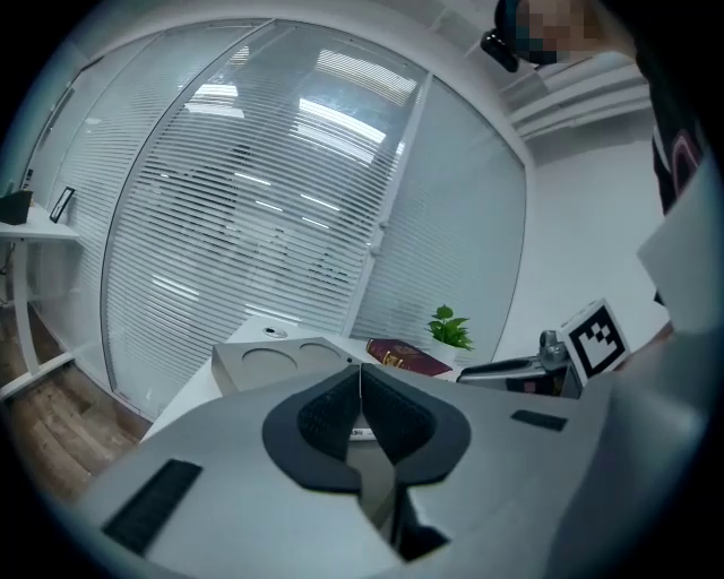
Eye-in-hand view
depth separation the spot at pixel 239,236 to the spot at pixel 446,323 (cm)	11
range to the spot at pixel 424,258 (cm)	68
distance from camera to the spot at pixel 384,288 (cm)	63
